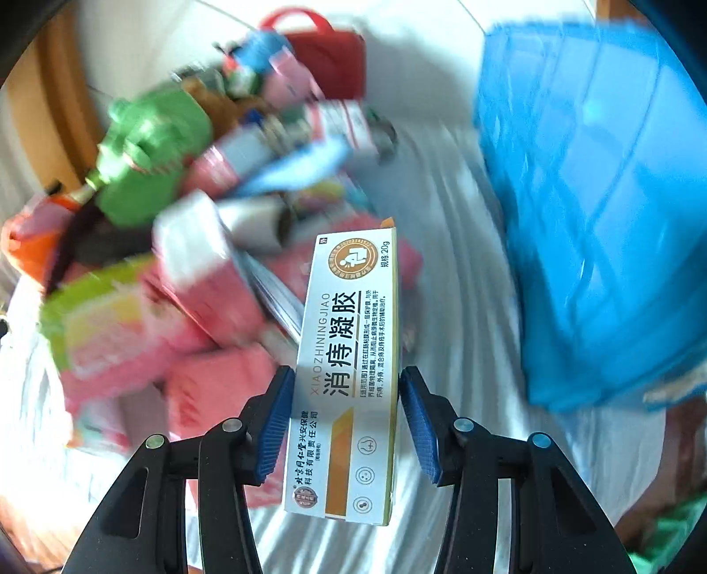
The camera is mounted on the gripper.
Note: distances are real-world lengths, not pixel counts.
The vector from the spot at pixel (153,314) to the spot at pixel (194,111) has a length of 29.2 cm.
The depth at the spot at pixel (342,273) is 12.8 cm.
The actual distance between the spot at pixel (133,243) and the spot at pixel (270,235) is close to 15.8 cm.
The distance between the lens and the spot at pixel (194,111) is 26.7 cm.
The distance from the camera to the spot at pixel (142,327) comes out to 17.9 cm.
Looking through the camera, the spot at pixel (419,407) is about 8.6 cm away.
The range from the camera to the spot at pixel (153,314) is 18.6 cm.
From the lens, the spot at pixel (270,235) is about 24.4 cm away.
